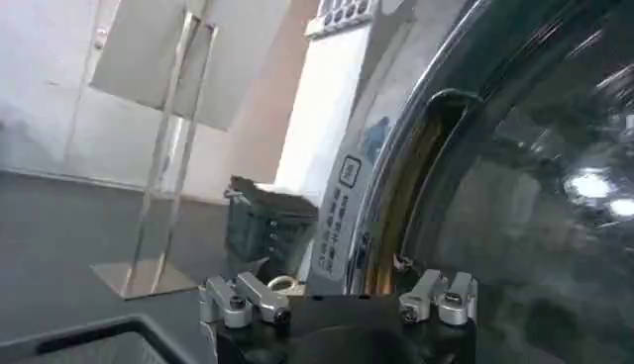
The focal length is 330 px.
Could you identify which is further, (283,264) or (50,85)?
(50,85)

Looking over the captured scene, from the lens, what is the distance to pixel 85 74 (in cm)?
255.9

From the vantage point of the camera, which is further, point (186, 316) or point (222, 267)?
point (222, 267)

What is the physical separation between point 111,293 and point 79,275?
171mm

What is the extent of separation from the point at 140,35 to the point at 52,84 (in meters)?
1.937

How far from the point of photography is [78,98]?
255.2 centimetres

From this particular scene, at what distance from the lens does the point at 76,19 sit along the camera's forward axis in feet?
8.167

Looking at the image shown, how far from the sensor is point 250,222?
1.263 metres

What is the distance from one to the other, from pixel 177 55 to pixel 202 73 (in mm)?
135

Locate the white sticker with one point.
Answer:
[342, 219]

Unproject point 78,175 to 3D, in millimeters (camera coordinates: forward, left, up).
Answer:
(2618, 1953, 104)

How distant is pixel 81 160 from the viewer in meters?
2.612

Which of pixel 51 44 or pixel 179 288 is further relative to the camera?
pixel 51 44

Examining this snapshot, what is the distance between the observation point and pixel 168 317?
1.006m

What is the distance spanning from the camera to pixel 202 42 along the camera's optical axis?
1307 mm

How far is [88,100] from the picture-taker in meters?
2.591

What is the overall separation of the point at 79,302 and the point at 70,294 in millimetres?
61

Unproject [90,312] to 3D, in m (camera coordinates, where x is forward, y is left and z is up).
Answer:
(0.935, 0.664, -0.356)
